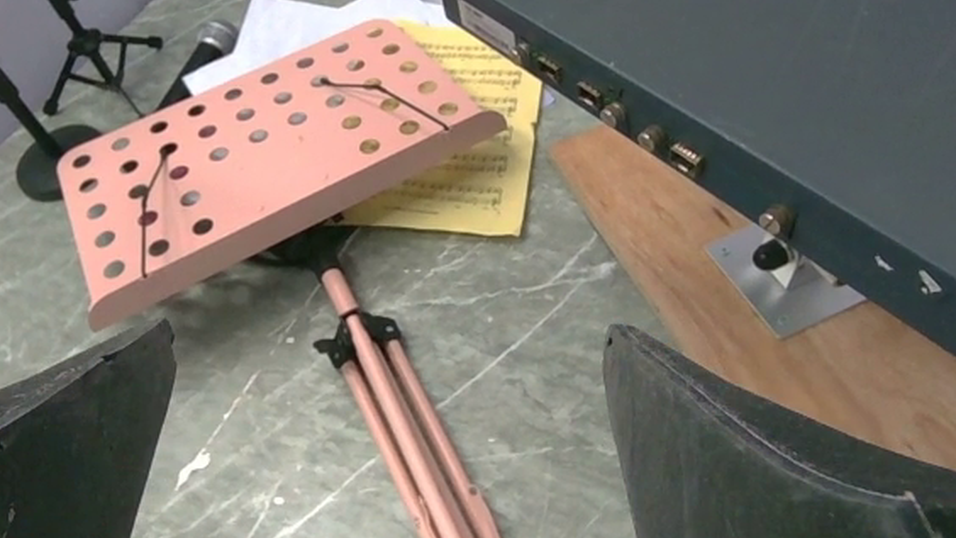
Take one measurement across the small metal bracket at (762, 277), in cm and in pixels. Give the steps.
Real size ≈ 10.2 cm
Edge pixels: (711, 243), (824, 318)
Apparent size = √((824 − 711)² + (318 − 243)²) = 136 px
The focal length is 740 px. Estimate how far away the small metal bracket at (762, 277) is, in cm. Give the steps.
Depth = focal length × real size / apparent size = 740 × 10.2 / 136 = 55.5 cm
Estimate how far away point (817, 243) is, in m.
0.296
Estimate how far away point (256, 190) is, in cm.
68.8
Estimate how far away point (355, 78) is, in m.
0.776
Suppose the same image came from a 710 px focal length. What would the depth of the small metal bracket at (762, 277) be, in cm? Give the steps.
Depth = focal length × real size / apparent size = 710 × 10.2 / 136 = 53.2 cm
